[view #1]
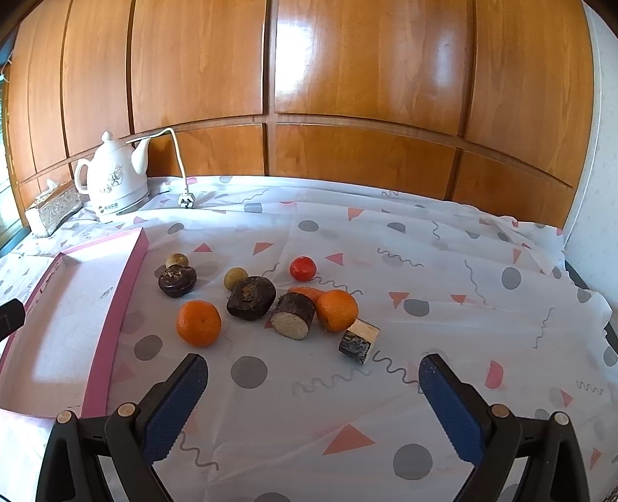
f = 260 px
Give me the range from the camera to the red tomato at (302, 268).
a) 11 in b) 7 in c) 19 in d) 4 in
a
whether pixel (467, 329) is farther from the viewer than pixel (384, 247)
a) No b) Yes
a
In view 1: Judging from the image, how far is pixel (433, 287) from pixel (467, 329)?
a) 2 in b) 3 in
b
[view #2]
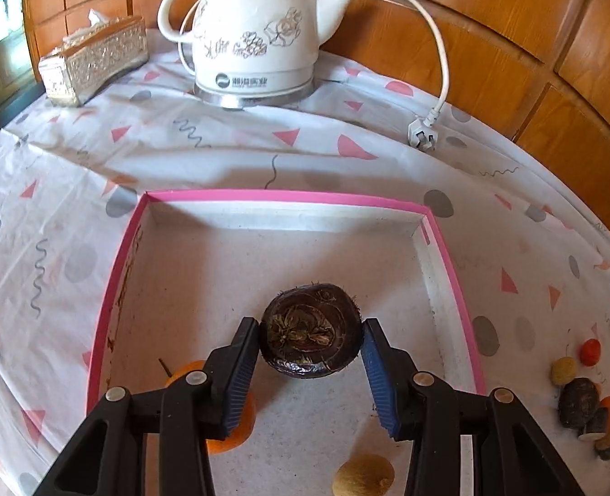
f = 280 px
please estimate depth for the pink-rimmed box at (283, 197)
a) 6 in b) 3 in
a
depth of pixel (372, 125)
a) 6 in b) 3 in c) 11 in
c
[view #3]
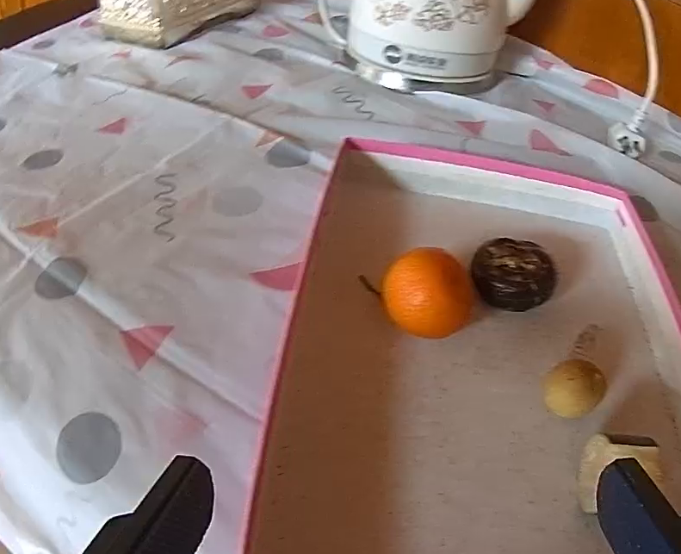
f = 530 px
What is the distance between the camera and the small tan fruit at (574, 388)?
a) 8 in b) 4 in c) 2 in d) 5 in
a
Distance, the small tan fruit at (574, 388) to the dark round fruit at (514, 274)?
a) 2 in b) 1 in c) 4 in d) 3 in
d
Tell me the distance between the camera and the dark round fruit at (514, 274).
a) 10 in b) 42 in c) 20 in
a
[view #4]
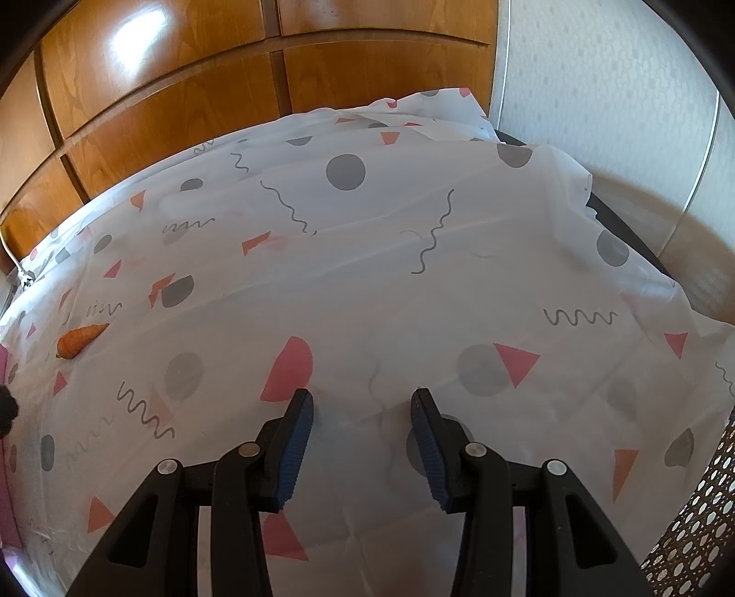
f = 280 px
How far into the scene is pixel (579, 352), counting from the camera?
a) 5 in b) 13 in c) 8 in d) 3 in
a
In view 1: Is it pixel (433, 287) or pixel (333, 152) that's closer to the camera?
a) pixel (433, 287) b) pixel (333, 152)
a
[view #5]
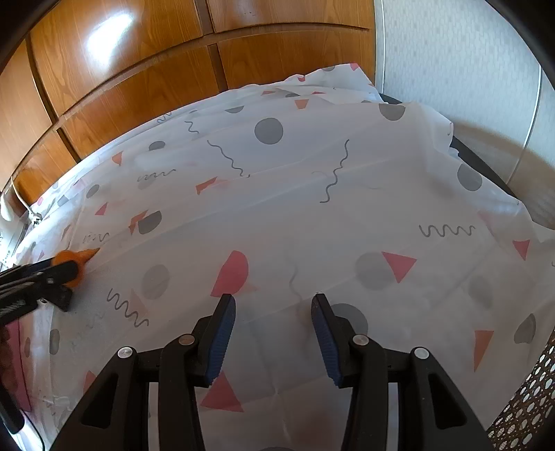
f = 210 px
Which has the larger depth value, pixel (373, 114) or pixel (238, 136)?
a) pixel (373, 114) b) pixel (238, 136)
b
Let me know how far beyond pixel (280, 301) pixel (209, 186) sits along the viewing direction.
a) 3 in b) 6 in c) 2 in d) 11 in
a
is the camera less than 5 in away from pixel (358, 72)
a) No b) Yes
a
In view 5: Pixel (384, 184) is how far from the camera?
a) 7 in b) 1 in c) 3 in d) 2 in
a
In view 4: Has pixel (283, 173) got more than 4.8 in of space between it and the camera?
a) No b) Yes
b
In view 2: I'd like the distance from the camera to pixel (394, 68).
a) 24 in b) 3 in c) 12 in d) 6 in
c
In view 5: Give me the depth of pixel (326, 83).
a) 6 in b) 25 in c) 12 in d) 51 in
c
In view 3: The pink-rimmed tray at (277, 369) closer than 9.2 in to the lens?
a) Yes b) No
a
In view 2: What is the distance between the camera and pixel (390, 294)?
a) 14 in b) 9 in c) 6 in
c
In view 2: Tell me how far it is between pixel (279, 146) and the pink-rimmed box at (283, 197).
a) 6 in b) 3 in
b
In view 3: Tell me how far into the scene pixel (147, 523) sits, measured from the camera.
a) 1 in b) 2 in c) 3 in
c
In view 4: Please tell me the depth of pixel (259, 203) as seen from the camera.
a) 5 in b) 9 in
b
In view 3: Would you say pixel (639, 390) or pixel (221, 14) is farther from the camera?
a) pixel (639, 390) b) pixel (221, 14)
b
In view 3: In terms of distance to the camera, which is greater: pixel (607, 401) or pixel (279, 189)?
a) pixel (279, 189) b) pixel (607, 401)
a
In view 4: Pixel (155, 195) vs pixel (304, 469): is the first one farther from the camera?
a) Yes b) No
a
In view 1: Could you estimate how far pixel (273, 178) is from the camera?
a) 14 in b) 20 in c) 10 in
b
